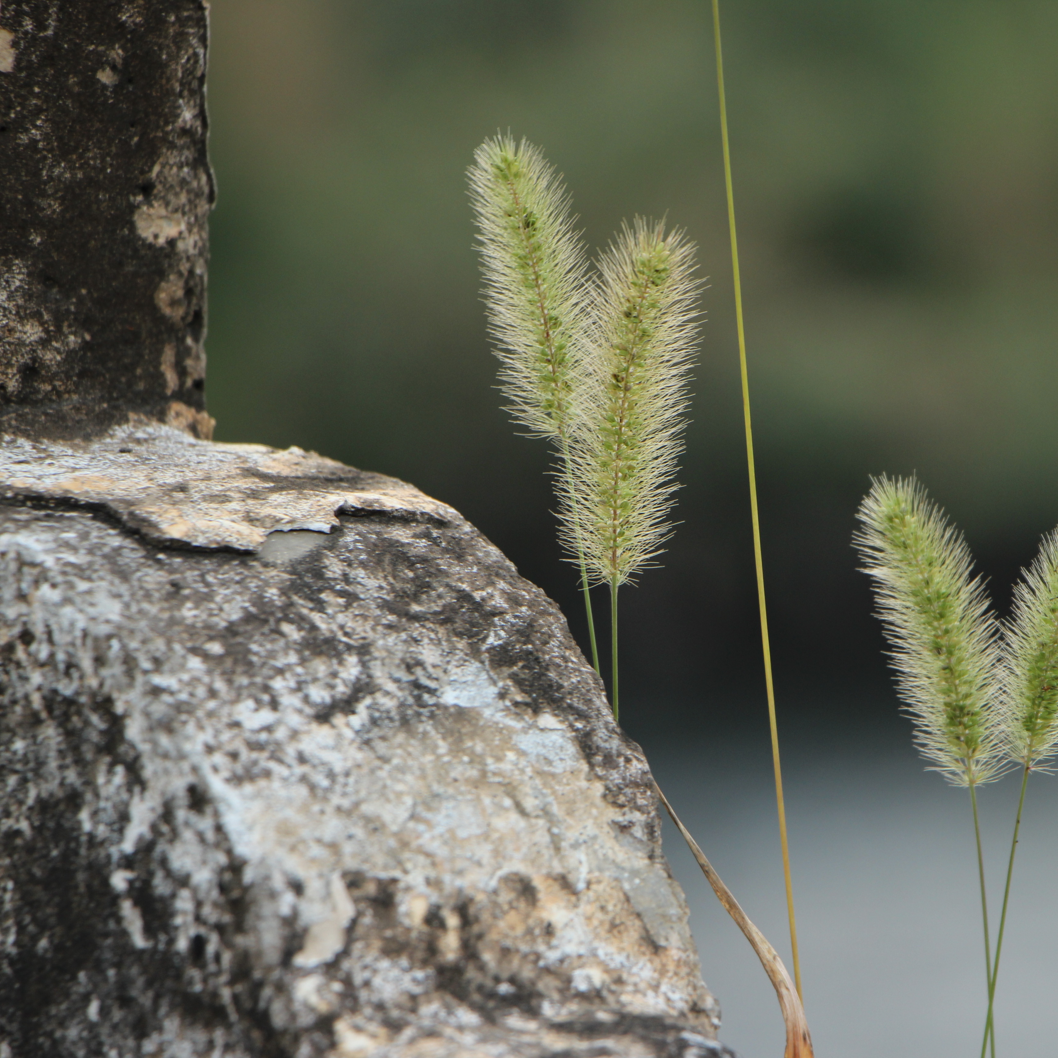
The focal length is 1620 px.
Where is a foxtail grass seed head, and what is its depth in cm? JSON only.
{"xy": [630, 403], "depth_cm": 22.5}
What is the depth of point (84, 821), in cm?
18.4
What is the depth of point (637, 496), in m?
0.230
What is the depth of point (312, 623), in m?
0.201
